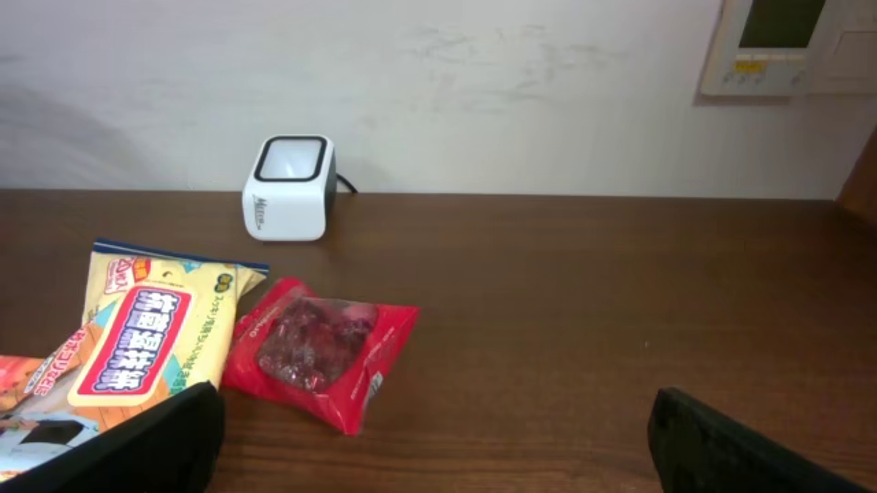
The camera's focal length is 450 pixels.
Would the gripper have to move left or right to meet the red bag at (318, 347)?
left
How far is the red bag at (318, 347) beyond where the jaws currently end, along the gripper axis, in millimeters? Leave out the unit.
168
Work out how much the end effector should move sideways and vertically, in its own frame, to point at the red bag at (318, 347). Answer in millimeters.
left 78, down 113
